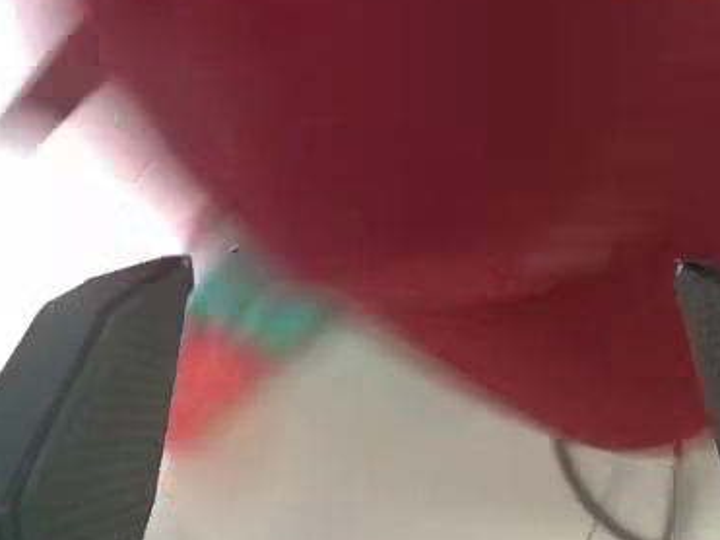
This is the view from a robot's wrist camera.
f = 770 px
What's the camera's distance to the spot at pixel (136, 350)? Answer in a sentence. The spot at pixel (136, 350) has a depth from the camera of 8.2 cm.
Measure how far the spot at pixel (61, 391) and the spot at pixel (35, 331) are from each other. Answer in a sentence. A string stretched from the spot at pixel (61, 391) to the spot at pixel (35, 331) would measure 1.1 cm.
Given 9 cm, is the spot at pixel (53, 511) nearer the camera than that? Yes
